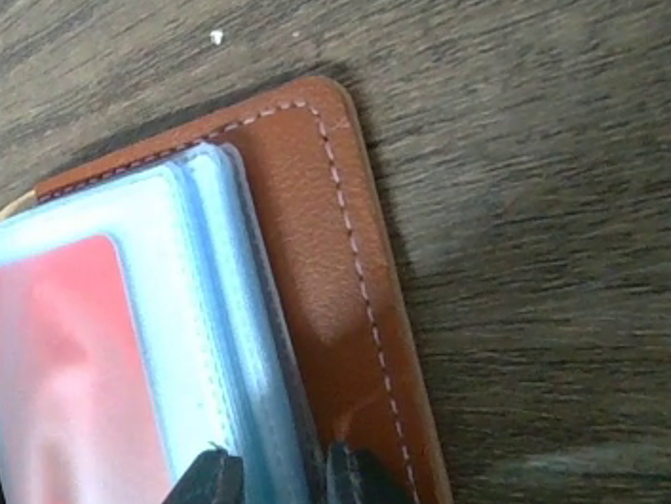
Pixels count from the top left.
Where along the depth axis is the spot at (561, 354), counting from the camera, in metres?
0.084 metres
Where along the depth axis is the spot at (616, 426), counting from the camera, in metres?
0.082 metres
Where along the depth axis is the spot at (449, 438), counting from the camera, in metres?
0.093 metres
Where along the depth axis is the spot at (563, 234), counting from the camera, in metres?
0.081 metres
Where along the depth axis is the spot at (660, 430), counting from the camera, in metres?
0.079 metres
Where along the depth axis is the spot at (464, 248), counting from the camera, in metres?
0.088 metres
